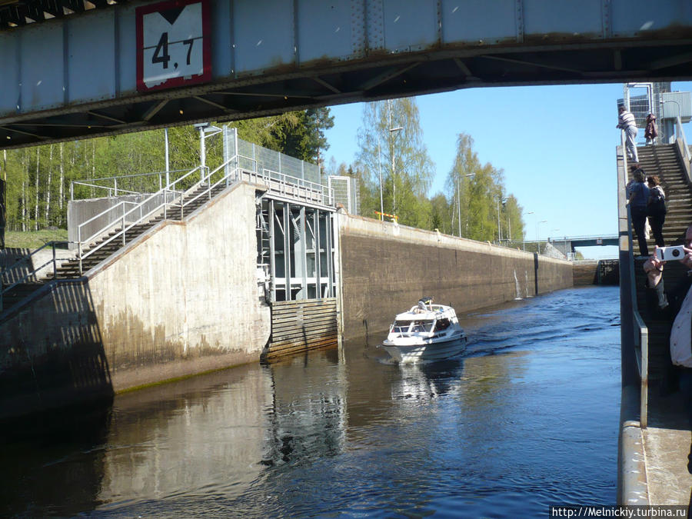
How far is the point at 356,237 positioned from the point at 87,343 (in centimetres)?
1931

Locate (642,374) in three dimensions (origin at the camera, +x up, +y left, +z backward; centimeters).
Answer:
(-125, -321, -689)

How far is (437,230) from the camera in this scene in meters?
52.2

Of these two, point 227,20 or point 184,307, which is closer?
point 227,20

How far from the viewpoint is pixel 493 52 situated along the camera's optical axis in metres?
10.1

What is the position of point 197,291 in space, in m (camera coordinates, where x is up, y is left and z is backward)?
(-1.07, 4.93, -21.08)

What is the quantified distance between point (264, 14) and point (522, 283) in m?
71.2

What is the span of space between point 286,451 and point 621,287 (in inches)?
280

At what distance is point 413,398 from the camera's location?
16828mm

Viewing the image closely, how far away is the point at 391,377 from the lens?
20812mm

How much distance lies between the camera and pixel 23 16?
1254 cm

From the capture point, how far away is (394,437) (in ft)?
41.5

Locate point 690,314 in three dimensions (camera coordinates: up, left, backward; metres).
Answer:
(-0.42, -2.67, -4.94)

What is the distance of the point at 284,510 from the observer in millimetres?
8758

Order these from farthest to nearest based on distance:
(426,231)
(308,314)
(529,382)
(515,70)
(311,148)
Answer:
(311,148) > (426,231) > (308,314) > (529,382) > (515,70)

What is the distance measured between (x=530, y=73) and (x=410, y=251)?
3156 centimetres

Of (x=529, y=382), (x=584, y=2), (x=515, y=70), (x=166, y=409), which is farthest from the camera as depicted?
(x=529, y=382)

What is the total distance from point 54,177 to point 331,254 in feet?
84.8

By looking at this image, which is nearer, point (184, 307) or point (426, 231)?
point (184, 307)

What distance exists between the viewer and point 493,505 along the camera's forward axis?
8.65 metres

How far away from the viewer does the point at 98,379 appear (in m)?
16.8

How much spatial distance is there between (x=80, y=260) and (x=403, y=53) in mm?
11162

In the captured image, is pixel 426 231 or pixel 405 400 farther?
pixel 426 231
